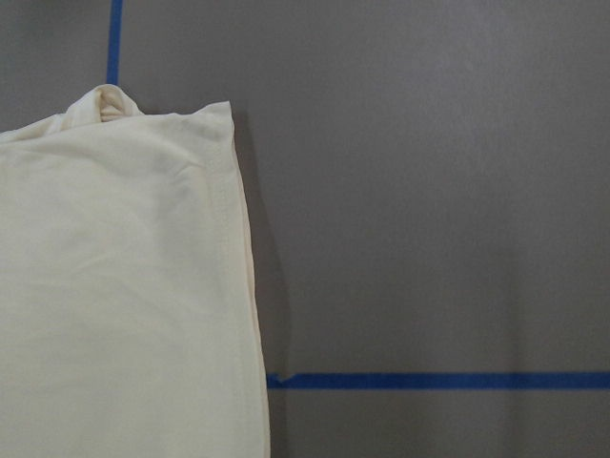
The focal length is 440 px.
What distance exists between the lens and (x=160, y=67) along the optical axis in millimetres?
338

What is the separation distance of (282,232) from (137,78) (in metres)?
0.171

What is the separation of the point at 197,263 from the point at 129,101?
0.142 meters

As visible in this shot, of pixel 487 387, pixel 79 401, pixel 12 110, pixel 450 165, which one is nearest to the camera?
pixel 487 387

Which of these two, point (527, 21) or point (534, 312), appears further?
point (527, 21)

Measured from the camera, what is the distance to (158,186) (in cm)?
32.0

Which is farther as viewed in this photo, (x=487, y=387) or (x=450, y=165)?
(x=450, y=165)

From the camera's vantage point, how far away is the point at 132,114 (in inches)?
13.29

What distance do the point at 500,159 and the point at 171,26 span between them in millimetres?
263

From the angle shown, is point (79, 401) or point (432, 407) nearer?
point (432, 407)

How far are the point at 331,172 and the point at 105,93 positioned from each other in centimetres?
19.0

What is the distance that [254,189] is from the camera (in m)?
0.304

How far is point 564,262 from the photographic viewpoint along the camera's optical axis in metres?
0.262

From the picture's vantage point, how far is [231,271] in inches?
11.65

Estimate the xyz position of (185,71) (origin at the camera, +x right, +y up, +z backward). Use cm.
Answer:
(-9.1, 11.8, -33.3)

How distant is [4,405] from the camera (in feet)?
1.028

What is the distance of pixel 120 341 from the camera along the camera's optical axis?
30.3 cm

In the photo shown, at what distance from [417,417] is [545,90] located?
8.64 inches

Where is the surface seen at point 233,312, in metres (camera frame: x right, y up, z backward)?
(-0.048, -0.056, -0.290)

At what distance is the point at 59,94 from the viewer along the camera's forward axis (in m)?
0.352

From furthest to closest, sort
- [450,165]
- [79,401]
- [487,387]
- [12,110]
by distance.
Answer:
[12,110]
[79,401]
[450,165]
[487,387]

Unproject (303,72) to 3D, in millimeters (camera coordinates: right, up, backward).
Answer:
(-2, 111, -314)

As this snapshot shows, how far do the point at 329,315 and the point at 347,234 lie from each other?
2.09 inches
